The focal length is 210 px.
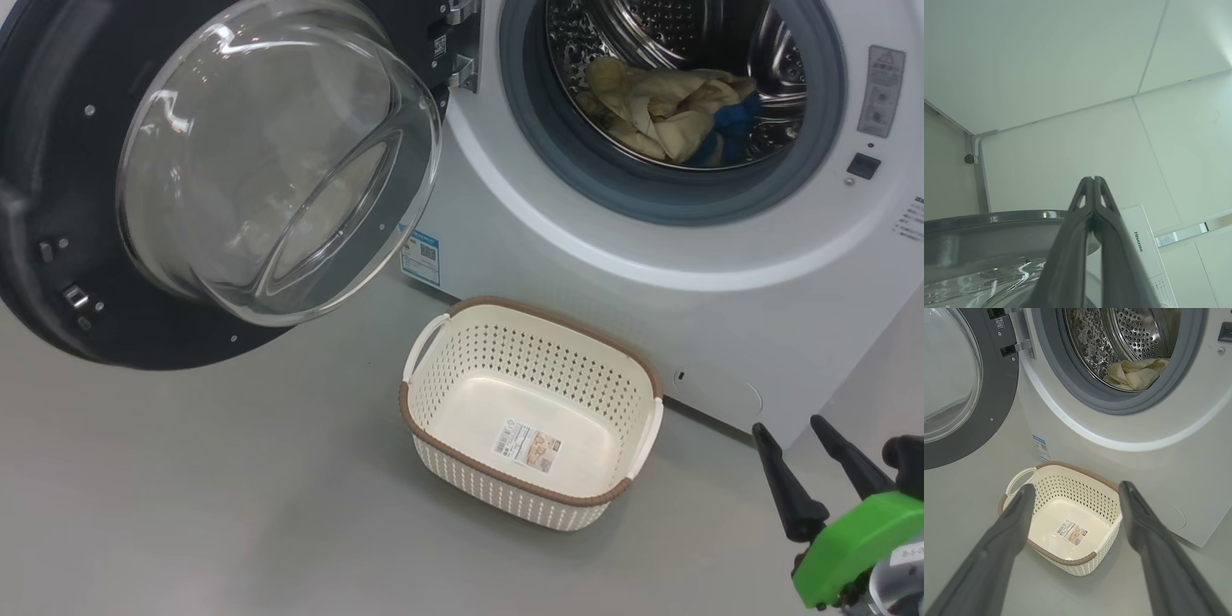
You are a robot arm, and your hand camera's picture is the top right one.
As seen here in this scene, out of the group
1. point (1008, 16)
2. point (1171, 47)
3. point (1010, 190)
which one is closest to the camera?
point (1008, 16)

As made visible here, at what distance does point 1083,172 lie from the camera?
1212mm

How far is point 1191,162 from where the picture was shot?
3.889 feet

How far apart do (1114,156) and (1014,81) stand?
26.19 inches

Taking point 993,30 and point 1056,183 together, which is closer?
point 993,30

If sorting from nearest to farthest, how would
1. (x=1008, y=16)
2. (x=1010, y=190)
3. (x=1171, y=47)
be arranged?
(x=1008, y=16), (x=1171, y=47), (x=1010, y=190)

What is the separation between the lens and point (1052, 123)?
130.8 cm

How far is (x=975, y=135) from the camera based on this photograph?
1.31 metres

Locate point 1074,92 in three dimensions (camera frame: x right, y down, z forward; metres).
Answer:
(-0.021, -0.337, 1.145)

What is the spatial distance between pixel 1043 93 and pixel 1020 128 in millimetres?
328

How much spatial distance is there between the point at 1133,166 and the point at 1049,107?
60.2 cm

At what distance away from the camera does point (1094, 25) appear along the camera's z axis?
790 millimetres

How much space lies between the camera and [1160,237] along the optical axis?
1103mm

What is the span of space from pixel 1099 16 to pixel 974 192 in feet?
3.81

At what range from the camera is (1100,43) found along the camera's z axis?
87.8 cm

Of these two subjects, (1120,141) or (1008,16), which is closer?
(1008,16)

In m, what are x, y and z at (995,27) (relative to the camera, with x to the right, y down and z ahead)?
(-0.288, -0.439, 0.722)

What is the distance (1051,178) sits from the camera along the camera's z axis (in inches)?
48.03

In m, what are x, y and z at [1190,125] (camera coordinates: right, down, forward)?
(0.694, -0.177, 1.240)

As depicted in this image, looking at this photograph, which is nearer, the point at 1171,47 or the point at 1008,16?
the point at 1008,16

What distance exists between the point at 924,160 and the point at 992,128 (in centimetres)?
41.0

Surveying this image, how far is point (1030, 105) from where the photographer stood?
116.4 cm

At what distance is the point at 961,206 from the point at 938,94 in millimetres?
574
